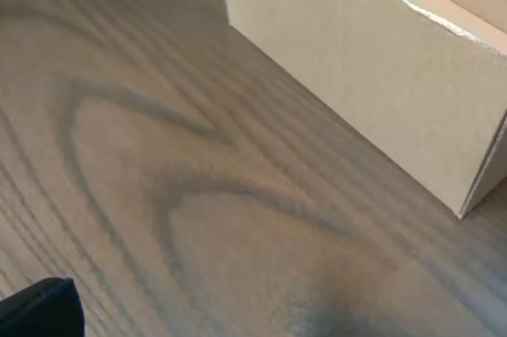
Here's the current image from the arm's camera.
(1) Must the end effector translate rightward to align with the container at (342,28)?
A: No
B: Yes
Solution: B
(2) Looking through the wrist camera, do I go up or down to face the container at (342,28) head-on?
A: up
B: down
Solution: A
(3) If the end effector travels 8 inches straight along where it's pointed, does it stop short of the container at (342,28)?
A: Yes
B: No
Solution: B
